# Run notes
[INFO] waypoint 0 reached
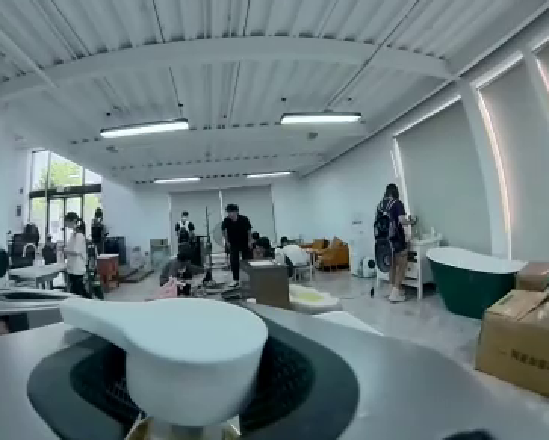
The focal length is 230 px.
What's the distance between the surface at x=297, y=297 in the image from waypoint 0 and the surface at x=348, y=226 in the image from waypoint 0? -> 2.72 meters
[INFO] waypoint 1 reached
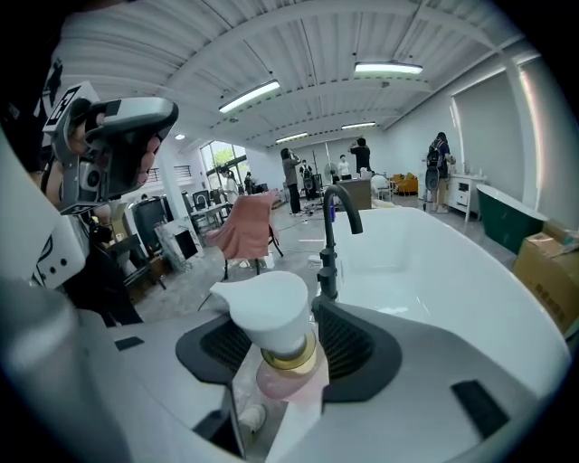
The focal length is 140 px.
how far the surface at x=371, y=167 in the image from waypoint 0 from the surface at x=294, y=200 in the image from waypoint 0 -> 2.04 meters
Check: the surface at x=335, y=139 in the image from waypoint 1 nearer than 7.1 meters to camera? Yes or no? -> Yes
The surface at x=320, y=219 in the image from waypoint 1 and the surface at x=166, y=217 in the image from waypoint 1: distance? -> 3.27 meters
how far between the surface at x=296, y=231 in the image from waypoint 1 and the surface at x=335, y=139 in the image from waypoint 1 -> 4.71 meters
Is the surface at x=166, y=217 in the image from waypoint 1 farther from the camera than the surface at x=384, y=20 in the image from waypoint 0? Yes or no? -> Yes
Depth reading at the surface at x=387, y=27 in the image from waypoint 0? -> 1.82 meters
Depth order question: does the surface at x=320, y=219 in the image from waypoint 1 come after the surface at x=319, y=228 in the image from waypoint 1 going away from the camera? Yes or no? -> Yes
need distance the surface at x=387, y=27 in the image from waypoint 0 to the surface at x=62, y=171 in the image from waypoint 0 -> 6.38 meters
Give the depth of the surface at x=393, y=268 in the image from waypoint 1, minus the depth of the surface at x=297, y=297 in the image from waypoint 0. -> -2.22 meters
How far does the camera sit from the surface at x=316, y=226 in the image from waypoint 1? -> 2.48 meters
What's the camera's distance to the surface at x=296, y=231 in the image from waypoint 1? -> 2.52 meters
